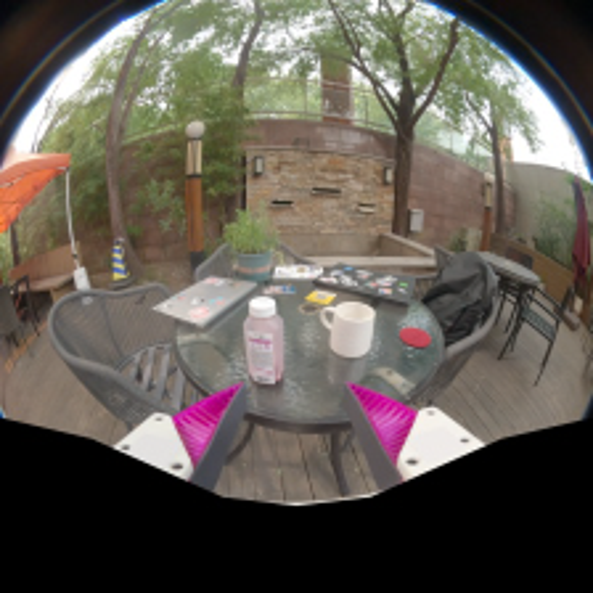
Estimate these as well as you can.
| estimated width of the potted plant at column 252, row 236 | 16.7 cm |
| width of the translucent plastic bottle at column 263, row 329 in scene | 6.1 cm |
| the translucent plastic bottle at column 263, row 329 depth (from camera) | 35.9 cm |
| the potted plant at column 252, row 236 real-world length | 26.8 cm |
